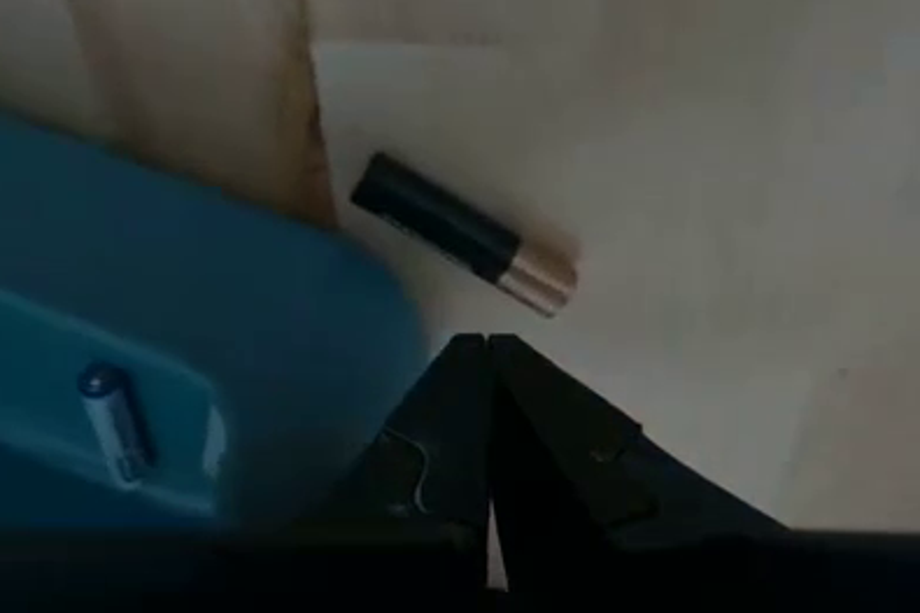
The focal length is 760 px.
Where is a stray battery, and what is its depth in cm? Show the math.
Pixel: (466, 229)
Opposite edges: (363, 174), (573, 294)
Span in pixels = sqrt((573 - 363)^2 + (294 - 174)^2) = 242 px
Physical span: about 4.5 cm
Distance = focal length * physical span / span in pixels = 760 * 4.5 / 242 = 14.1 cm
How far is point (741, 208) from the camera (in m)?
0.124
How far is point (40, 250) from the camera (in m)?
0.110
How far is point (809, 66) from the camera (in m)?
0.108
